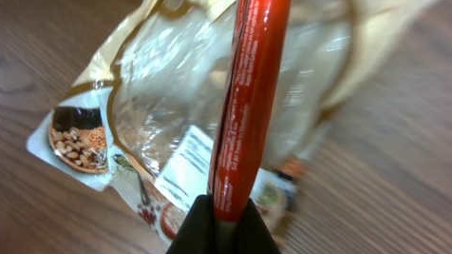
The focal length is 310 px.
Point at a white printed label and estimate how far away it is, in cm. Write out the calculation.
Pixel: (181, 181)
Edge pixels: (171, 201), (210, 139)
Apparent size = √((210 - 171)² + (201 - 139)²) = 73 px
Actual size ≈ 3.8 cm
Distance = focal length · actual size / apparent size = 310 · 3.8 / 73 = 16.1 cm
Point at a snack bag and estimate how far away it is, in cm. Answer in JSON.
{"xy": [124, 135], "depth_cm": 16.6}
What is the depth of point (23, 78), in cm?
22.3
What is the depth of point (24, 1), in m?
0.225
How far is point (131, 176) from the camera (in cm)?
16.4
